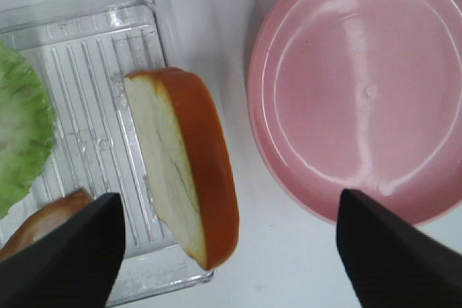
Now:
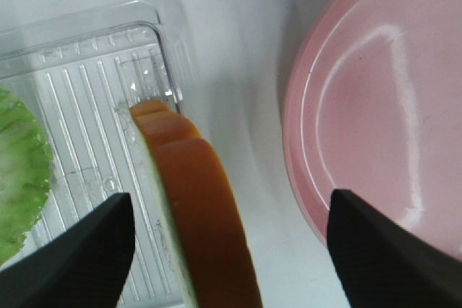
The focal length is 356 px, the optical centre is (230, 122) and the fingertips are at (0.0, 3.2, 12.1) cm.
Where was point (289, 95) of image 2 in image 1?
[252, 68]
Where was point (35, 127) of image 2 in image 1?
[41, 92]
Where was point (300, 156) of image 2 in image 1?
[261, 118]
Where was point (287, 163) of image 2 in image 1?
[251, 123]
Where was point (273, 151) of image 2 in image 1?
[240, 115]
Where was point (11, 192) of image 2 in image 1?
[20, 145]
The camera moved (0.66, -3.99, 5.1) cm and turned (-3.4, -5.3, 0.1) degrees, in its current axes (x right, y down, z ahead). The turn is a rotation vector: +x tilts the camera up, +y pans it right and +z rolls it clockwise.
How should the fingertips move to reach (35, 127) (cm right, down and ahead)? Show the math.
In image 1: (41, 92)
Lens distortion: small
Without the rotation = (41, 92) rotated by (3.4, 5.3, -0.1) degrees = (80, 73)
Shift in y = 73 - 127 = -54 px
Pixels from centre = 73 - 122 = -49 px
Depth = (focal length * move down - pixels from centre * move ahead) / shift = (356 * (-3.99) - (-49) * 5.1) / (-54) = (-1420.44 - (-249.9)) / (-54) = -1170.54 / (-54) = 21.7 cm
Right of the camera = (x - centre x) * depth / focal length = (35 - 230) * 21.7 / 356 = -11.9 cm
Down from the camera = (y - centre y) * depth / focal length = (127 - 122) * 21.7 / 356 = 0.3 cm
From the fingertips = (right, down, depth) - fingertips = (-11.9, 0.3, 21.7) - (0.0, 3.2, 12.1) = (-11.9, -2.9, 9.6) cm
Between the fingers? no
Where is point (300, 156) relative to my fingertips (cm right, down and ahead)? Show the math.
In image 1: (261, 118)
Lens distortion: small
Without the rotation = (261, 118) rotated by (3.4, 5.3, -0.1) degrees = (295, 97)
Shift in y = 97 - 156 = -59 px
Pixels from centre = 97 - 122 = -25 px
Depth = (focal length * move down - pixels from centre * move ahead) / shift = (356 * (-3.99) - (-25) * 5.1) / (-59) = (-1420.44 - (-127.5)) / (-59) = -1292.94 / (-59) = 21.9 cm
Right of the camera = (x - centre x) * depth / focal length = (300 - 230) * 21.9 / 356 = 4.3 cm
Down from the camera = (y - centre y) * depth / focal length = (156 - 122) * 21.9 / 356 = 2.1 cm
From the fingertips = (right, down, depth) - fingertips = (4.3, 2.1, 21.9) - (0.0, 3.2, 12.1) = (4.3, -1.1, 9.8) cm
Between the fingers? no
